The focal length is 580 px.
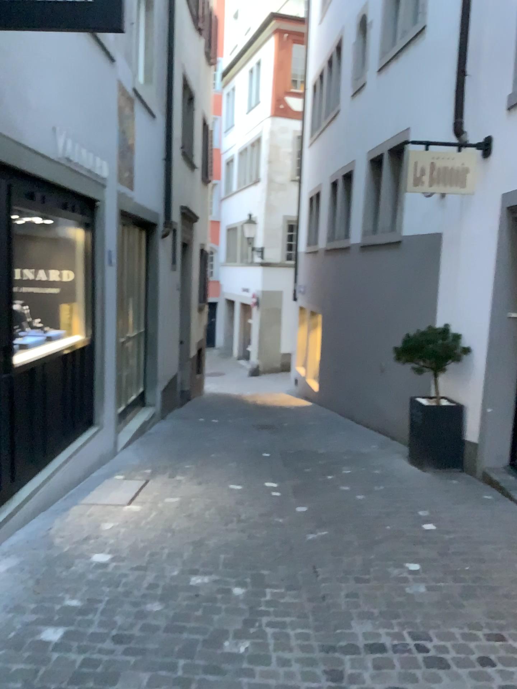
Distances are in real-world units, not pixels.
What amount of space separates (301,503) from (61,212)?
9.64 ft

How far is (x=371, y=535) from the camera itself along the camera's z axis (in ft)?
12.7

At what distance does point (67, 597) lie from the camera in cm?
277

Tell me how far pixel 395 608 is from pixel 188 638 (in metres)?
1.04

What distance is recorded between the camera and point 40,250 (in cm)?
401

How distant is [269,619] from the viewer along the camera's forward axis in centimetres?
271

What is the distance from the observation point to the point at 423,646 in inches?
98.7

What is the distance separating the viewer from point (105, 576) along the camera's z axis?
9.95 feet

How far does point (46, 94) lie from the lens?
12.6 feet

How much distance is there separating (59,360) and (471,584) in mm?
3202

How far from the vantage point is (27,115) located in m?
3.57

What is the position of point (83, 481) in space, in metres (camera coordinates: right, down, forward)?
(-1.44, 1.20, 4.80)

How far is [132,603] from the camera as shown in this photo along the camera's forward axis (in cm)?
276

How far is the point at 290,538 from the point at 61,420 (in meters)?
2.06

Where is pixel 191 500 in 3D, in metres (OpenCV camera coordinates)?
(-0.51, 1.27, 4.47)

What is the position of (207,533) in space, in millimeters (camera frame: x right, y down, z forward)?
(-329, 1288, 3795)
